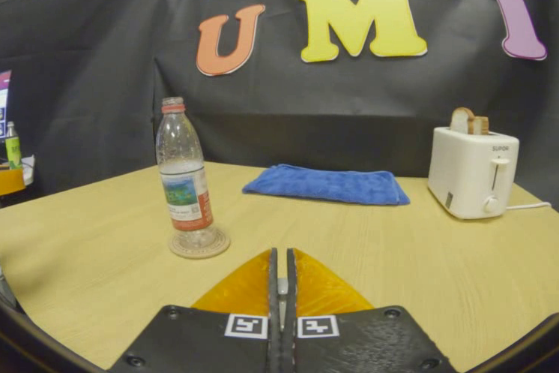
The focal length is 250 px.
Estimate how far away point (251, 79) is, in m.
0.820
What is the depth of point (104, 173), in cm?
100.5
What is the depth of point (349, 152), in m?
0.699
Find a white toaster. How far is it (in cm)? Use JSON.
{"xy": [472, 172], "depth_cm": 31.9}
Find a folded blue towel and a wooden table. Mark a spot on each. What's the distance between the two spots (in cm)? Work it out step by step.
Folded blue towel: at (327, 184), depth ≈ 54.1 cm
Wooden table: at (404, 260), depth ≈ 26.8 cm
Gap across the image ≈ 10.6 cm
Depth gap = 54.1 - 26.8 = 27.3 cm
Total distance = √(gap across the image² + depth gap²) = √(10.6² + 27.3²) = 29.3 cm
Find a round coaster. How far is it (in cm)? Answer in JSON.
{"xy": [199, 244], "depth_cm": 31.3}
